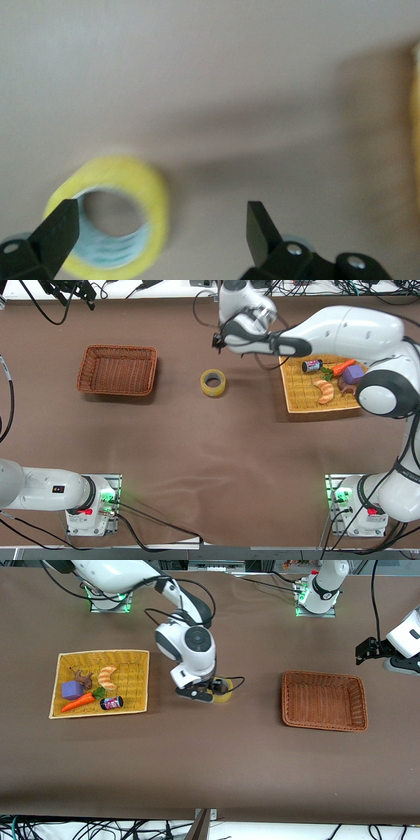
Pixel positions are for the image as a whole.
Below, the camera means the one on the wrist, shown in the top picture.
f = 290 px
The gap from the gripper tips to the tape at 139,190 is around 4.8 inches.
